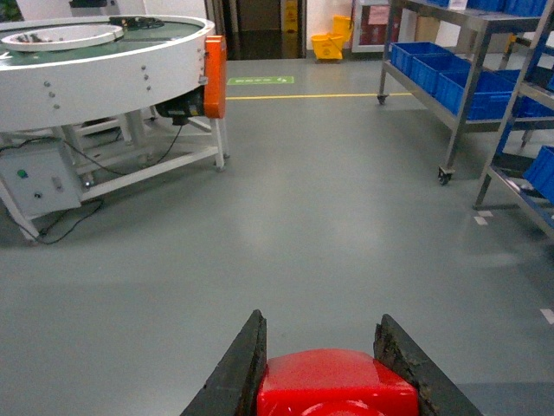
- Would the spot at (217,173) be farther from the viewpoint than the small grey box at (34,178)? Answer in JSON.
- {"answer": true}
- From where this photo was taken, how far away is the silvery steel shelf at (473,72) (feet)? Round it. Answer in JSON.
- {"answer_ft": 6}
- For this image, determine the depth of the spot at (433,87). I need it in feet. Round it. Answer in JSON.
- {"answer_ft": 7}
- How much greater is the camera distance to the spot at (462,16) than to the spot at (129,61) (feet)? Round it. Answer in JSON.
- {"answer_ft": 1}
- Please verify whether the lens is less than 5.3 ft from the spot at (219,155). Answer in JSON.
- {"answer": false}
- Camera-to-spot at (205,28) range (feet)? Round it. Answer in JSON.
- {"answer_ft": 6}
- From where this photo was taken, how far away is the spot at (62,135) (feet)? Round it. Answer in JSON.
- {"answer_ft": 6}
